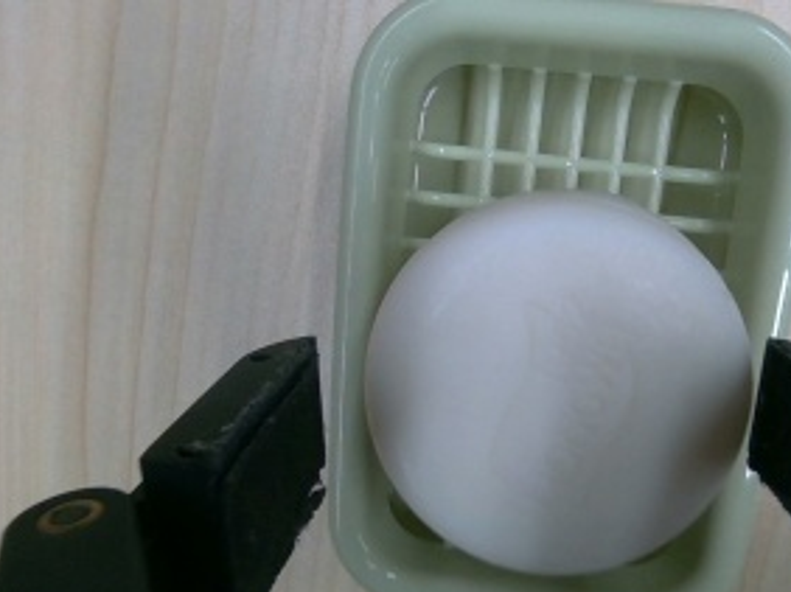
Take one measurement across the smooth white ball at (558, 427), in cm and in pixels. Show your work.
Actual span: about 6.3 cm
Opposite edges: (558, 194), (558, 573)
Apparent span = 573 - 194 = 379 px
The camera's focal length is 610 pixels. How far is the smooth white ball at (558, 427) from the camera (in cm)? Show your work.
Depth = focal length * actual span / apparent span = 610 * 6.3 / 379 = 10.1 cm
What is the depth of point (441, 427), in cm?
9.8
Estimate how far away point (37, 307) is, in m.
0.155
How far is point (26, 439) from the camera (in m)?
0.163
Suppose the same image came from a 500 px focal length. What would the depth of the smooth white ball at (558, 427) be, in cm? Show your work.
Depth = focal length * actual span / apparent span = 500 * 6.3 / 379 = 8.3 cm
